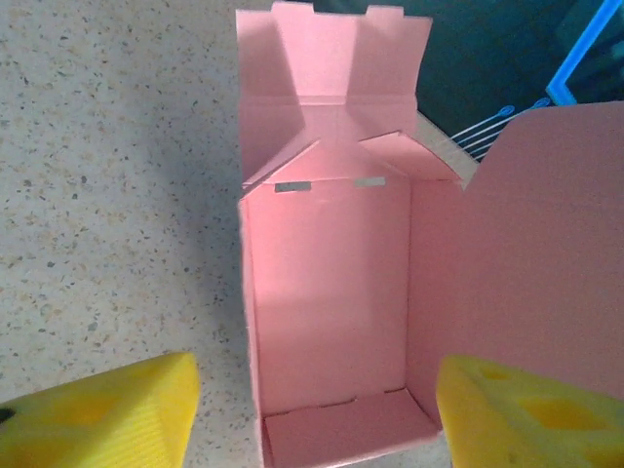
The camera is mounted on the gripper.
1. the camera and the spot at [524, 237] less than 8 centimetres apart?
(a) Yes
(b) No
b
2. the camera and the spot at [253, 26] less than 30 centimetres apart?
(a) Yes
(b) No
a
3. the camera and the spot at [234, 135] less than 60 centimetres apart?
(a) No
(b) Yes
b
4. the camera and the spot at [97, 117] less than 40 centimetres apart?
(a) No
(b) Yes
b
5. the camera and the spot at [77, 251] less than 8.4 centimetres apart?
(a) Yes
(b) No
b
